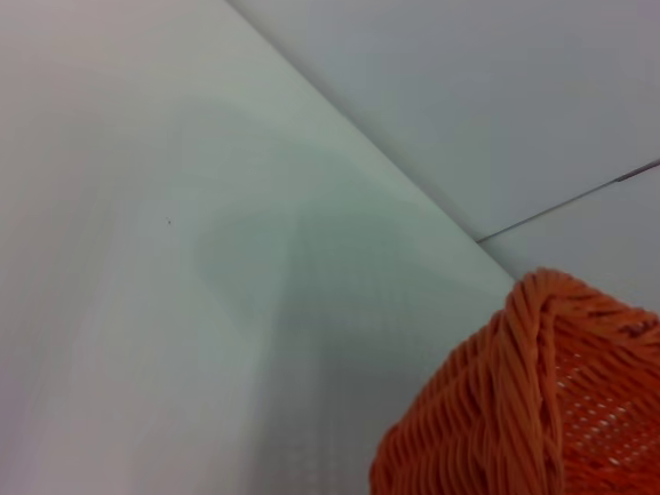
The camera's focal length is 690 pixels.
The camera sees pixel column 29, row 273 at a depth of 25 cm.
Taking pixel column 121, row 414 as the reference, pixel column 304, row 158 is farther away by 15 cm.
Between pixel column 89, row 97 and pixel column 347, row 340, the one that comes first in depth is pixel column 89, row 97.
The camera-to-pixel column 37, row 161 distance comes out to 27 cm.
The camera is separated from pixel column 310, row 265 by 36 cm.
